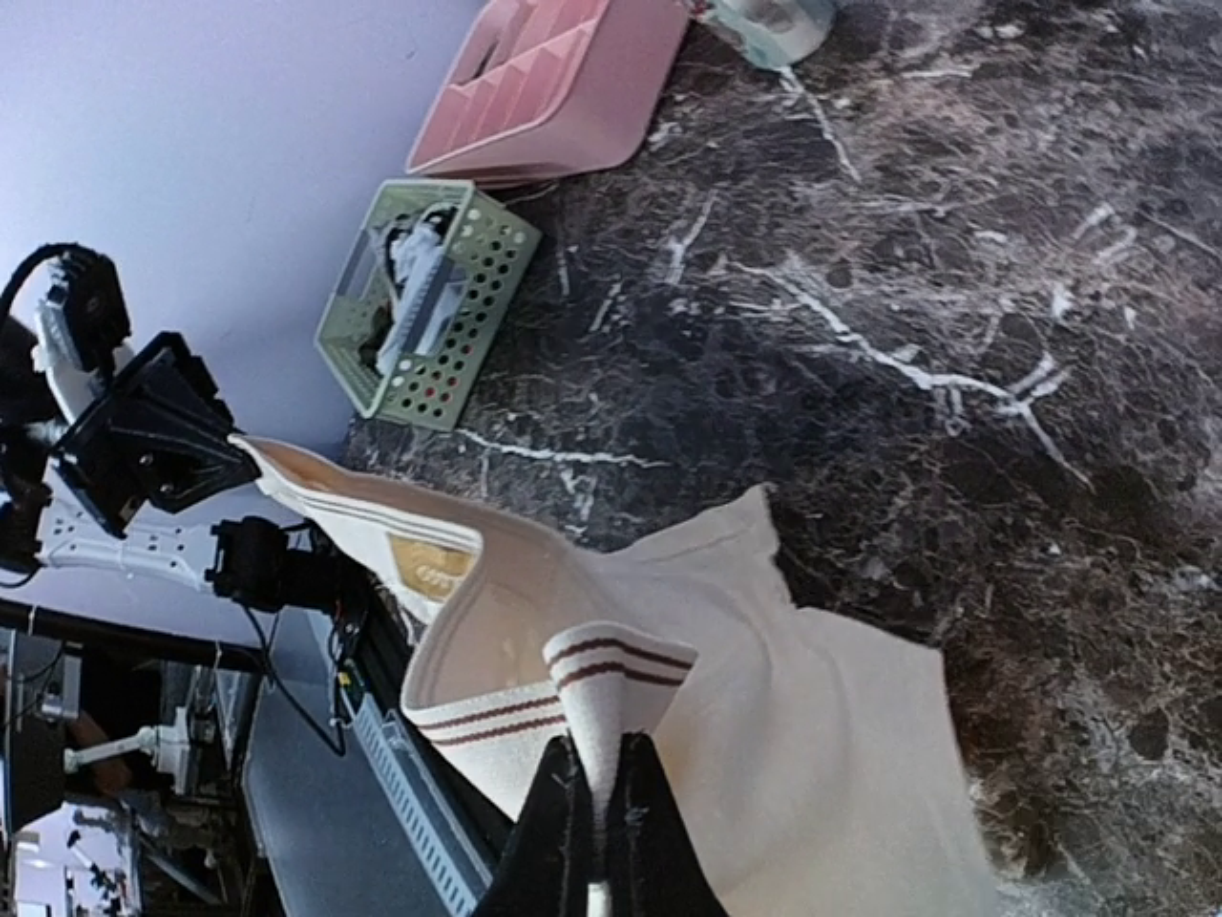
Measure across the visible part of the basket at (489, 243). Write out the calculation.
Physical span: about 20.1 cm
Edge pixels: (367, 417), (472, 185)
Span in pixels = sqrt((472 - 367)^2 + (417 - 185)^2) = 255 px
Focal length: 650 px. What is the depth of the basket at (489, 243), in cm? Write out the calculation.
Depth = focal length * physical span / span in pixels = 650 * 20.1 / 255 = 51.2 cm
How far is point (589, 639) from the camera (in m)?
0.10
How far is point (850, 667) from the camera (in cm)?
24.8
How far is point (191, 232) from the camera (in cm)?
65.1
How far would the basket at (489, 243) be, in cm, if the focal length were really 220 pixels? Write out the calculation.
Depth = focal length * physical span / span in pixels = 220 * 20.1 / 255 = 17.3 cm
